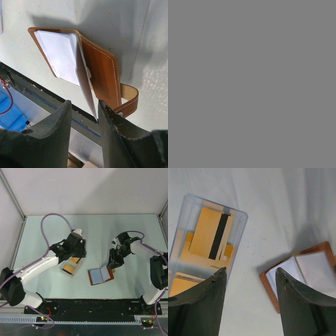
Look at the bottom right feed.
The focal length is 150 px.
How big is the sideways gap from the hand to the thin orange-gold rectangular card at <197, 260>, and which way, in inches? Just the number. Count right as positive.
-3.9
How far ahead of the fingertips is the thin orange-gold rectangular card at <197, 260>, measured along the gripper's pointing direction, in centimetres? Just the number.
8.6
